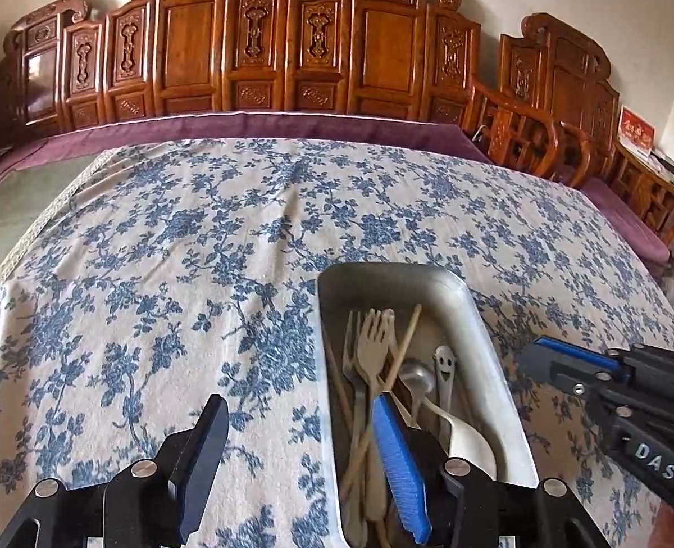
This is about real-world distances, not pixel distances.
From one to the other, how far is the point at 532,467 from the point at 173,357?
0.27 meters

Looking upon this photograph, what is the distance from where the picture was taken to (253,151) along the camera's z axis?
542 millimetres

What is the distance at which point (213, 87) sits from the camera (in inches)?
41.38

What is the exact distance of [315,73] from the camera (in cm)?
106.6

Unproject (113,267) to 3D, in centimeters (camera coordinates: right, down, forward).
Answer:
(-23.3, -1.3, 30.9)

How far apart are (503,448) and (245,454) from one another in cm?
17.3

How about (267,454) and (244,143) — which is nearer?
(267,454)

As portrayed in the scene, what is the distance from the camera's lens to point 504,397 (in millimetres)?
198

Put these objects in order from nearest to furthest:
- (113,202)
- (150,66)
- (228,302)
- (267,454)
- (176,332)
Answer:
(267,454)
(176,332)
(228,302)
(113,202)
(150,66)

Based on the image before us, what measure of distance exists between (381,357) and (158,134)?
100.3 centimetres

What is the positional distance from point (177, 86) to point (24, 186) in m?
0.77

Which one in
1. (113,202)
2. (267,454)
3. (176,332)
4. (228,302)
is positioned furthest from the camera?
(113,202)

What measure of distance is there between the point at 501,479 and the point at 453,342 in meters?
0.12

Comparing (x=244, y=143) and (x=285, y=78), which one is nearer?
(x=244, y=143)

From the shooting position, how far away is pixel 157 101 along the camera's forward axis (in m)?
1.04

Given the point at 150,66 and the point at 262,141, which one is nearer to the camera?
the point at 262,141

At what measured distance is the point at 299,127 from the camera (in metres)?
0.96

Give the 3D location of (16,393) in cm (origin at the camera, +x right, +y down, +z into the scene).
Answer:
(-27.0, 9.2, 18.3)

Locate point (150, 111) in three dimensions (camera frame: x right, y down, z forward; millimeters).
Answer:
(-671, -635, 1059)

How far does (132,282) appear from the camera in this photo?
0.29 m

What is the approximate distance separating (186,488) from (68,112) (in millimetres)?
1574

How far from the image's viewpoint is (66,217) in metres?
0.37

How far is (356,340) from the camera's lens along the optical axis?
260mm
